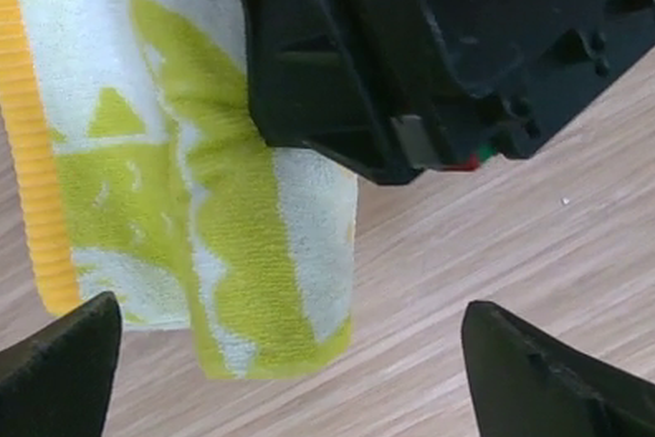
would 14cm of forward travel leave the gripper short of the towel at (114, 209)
no
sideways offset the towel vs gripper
6.2cm to the left, approximately.
